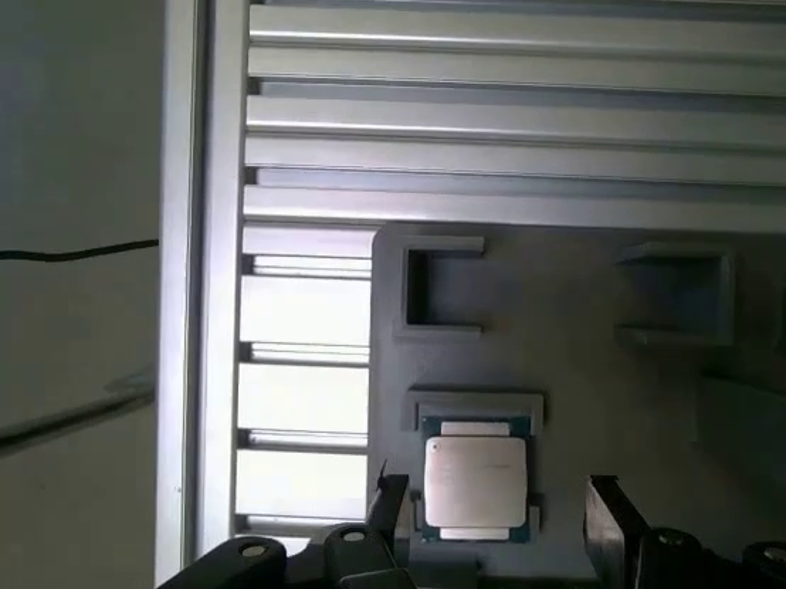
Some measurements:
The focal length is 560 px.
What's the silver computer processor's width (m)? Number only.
0.042
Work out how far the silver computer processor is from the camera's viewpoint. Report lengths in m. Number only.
0.230
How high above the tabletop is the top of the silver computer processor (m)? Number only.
0.018
